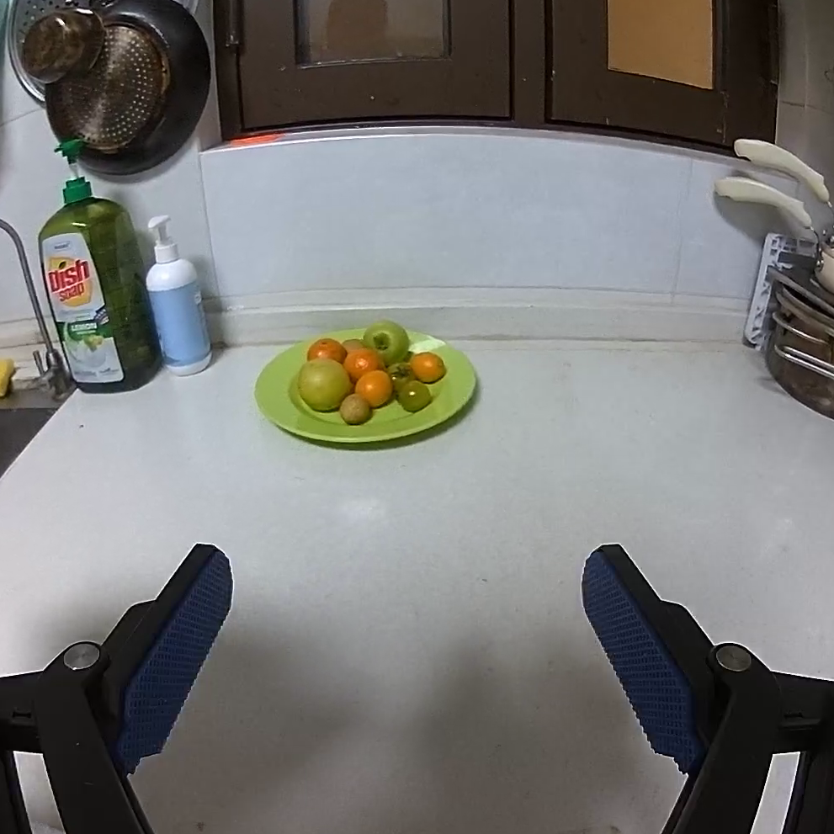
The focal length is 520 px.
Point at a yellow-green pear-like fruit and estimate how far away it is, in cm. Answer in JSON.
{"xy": [325, 383], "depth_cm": 48.2}
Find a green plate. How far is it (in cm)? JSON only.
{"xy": [451, 406], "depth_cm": 47.9}
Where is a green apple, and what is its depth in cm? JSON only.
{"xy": [385, 341], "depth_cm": 55.5}
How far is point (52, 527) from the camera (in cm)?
36.6
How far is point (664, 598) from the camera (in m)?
0.305
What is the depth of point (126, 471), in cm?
43.2
